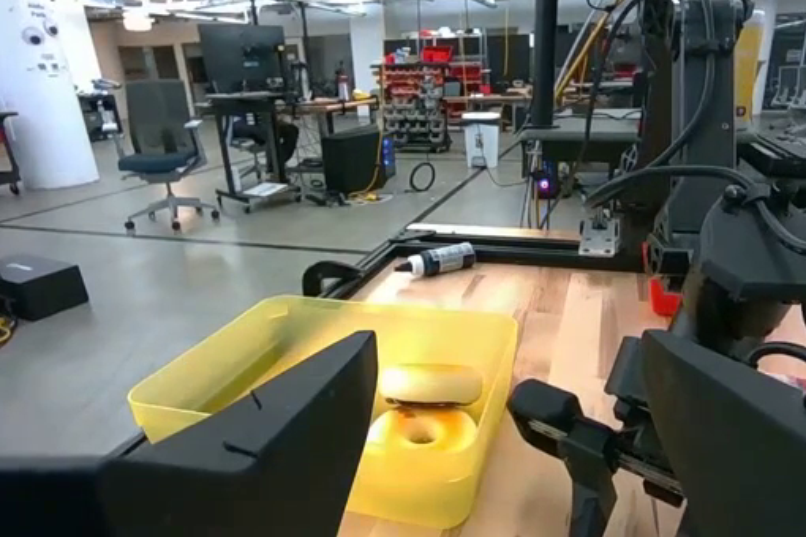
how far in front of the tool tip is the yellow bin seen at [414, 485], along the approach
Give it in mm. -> The yellow bin seen at [414, 485] lies ahead of the gripper tips, along the gripper axis, by 148 mm.
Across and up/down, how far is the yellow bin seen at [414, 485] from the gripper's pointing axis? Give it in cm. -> To center the yellow bin seen at [414, 485] on the tool axis, the gripper moves 4.2 cm to the left and 18.0 cm down.
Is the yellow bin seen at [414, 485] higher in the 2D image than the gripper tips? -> No.
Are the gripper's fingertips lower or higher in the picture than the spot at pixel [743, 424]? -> In the picture, the gripper's fingertips appear higher than the spot at pixel [743, 424].
